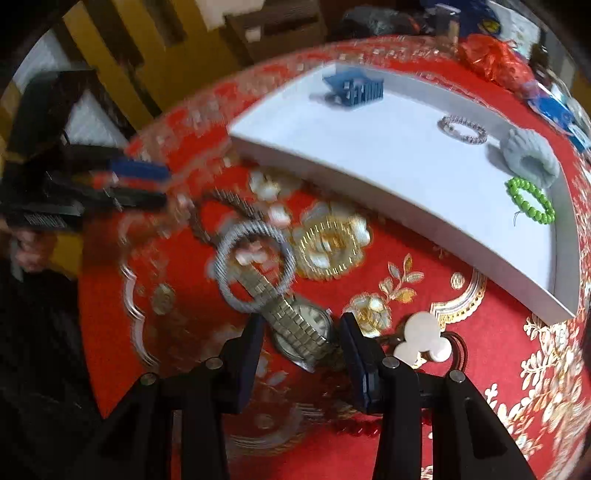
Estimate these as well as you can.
the depth at point [417, 229]? Answer in cm. Digits only. 13.9
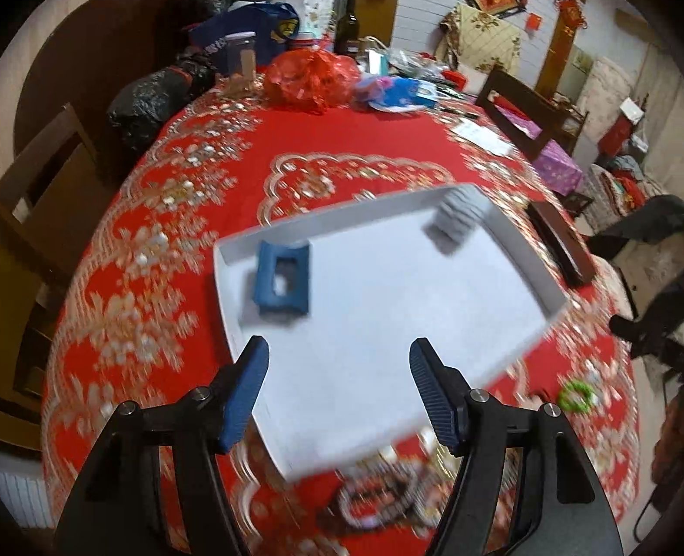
the depth at point [323, 169]? Answer in cm. Digits only. 35.7
